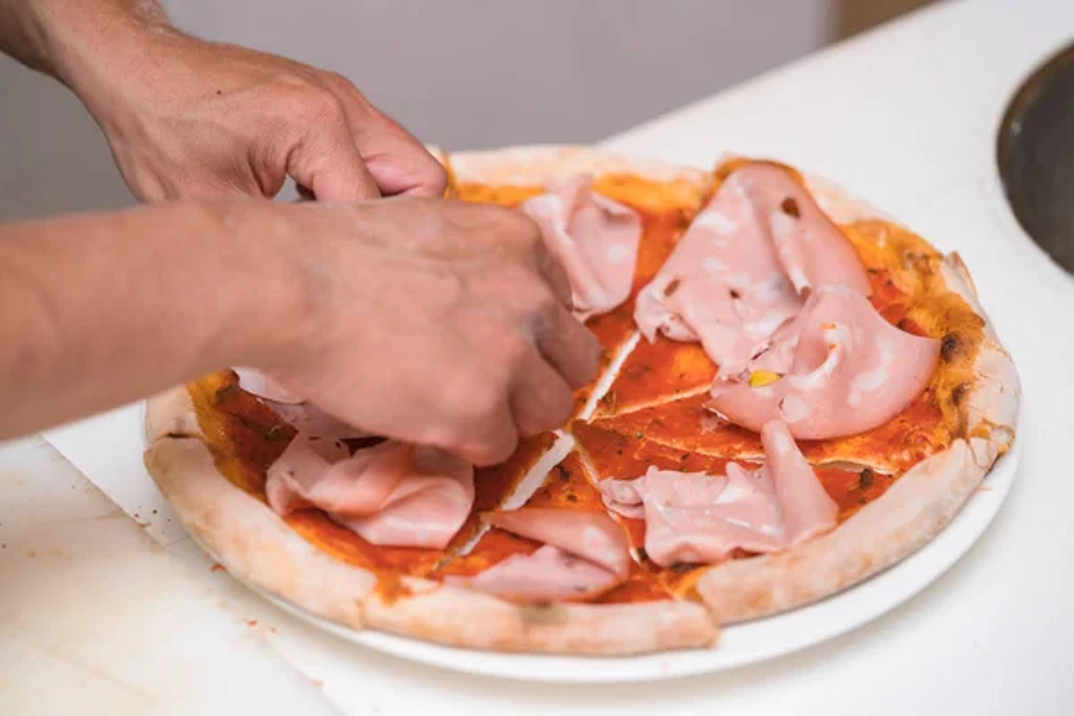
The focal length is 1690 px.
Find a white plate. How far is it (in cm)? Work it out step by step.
Location: (734, 636)
Edges: (267, 598), (1003, 502)
Size in pixels = √((1003 - 267)² + (598 - 502)²) = 742 px
Physical size ≈ 23.7 cm
Distance from the camera = focal length · physical size / size in pixels = 1690 · 23.7 / 742 = 54.0 cm
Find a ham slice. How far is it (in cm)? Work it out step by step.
Location: (747, 269)
Edges: (650, 340), (820, 210)
Size in pixels = √((820 - 650)² + (340 - 210)²) = 214 px
Physical size ≈ 8.7 cm
Distance from the camera = focal length · physical size / size in pixels = 1690 · 8.7 / 214 = 68.7 cm
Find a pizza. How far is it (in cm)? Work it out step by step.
Location: (661, 455)
Edges: (203, 541), (990, 333)
Size in pixels = √((990 - 203)² + (541 - 333)²) = 814 px
Physical size ≈ 29.4 cm
Distance from the camera = focal length · physical size / size in pixels = 1690 · 29.4 / 814 = 61.0 cm
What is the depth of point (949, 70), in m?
0.850
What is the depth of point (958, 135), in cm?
80.1
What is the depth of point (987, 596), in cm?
58.2
